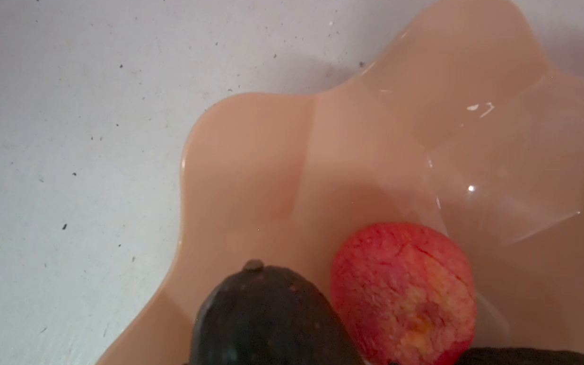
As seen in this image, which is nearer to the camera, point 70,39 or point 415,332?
point 415,332

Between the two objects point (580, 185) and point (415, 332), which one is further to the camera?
point (580, 185)

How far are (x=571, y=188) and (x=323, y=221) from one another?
104 millimetres

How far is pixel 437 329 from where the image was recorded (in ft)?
0.362

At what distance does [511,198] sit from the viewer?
0.144 meters

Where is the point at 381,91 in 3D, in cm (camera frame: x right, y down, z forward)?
(3.4, -3.3, 12.5)

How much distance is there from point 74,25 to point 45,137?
0.068 m

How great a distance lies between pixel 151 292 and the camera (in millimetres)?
165

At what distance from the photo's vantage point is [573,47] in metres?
0.180

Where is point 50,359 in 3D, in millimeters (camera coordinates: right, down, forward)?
(-128, 88, 161)

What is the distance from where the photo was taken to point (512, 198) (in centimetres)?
14.4

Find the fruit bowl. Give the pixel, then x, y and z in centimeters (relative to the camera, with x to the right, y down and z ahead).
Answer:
[243,153], at (-1.8, -1.0, 11.7)

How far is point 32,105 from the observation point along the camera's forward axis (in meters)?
0.188

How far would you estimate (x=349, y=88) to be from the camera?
4.88 inches

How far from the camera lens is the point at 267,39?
0.189 m

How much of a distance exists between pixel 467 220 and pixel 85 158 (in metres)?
0.206

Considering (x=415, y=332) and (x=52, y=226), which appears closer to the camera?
(x=415, y=332)

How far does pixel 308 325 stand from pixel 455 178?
4.12 inches

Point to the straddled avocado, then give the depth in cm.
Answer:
(267, 335), 7.4 cm
